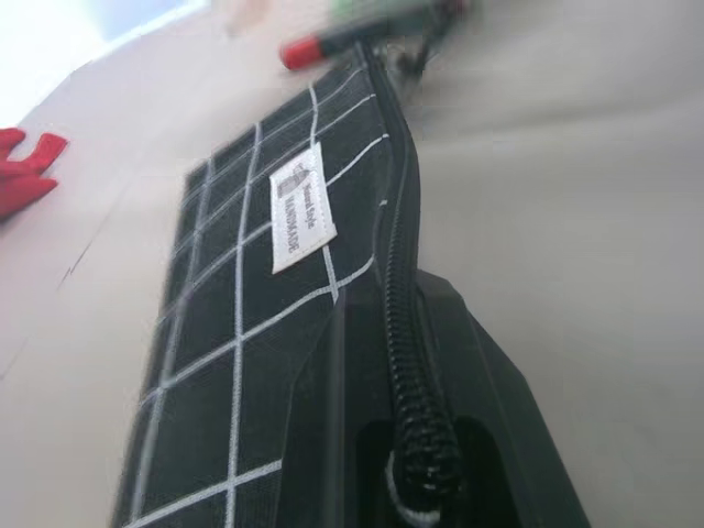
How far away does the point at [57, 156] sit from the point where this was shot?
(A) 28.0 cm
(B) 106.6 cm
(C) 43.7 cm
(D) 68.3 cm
(C)
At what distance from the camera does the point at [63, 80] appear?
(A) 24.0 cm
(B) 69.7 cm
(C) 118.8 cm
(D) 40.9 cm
(B)
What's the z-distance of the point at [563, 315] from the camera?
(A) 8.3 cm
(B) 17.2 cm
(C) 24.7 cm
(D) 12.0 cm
(D)
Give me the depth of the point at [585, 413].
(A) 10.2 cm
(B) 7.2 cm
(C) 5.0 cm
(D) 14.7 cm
(A)
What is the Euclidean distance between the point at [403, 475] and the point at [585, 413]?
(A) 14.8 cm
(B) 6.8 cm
(B)
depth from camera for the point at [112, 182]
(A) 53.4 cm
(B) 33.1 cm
(B)
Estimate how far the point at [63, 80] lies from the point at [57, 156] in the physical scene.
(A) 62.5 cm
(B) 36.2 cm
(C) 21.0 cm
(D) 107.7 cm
(B)
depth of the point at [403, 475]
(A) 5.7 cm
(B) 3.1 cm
(A)
